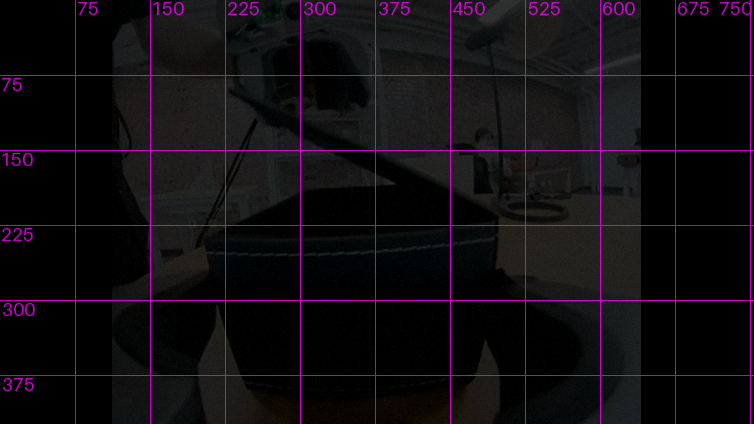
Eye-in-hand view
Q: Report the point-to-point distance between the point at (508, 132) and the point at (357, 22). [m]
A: 2.72
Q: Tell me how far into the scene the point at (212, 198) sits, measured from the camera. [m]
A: 1.21
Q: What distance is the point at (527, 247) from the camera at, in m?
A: 0.22
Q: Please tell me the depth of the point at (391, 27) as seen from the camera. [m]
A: 2.09
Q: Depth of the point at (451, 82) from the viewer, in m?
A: 2.57
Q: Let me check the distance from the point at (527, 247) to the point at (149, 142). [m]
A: 3.07
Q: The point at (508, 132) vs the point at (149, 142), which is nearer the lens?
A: point at (149, 142)
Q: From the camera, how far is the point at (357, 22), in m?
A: 1.84
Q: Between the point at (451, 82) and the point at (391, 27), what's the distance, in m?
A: 1.10
